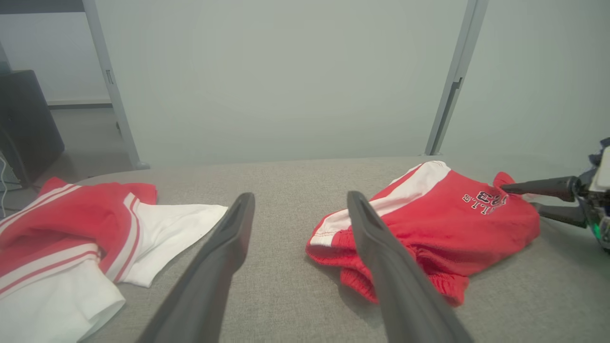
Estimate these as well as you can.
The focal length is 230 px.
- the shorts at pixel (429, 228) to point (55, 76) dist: 130.5 inches
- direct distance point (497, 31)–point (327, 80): 20.7 inches
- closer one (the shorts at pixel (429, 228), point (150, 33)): the shorts at pixel (429, 228)
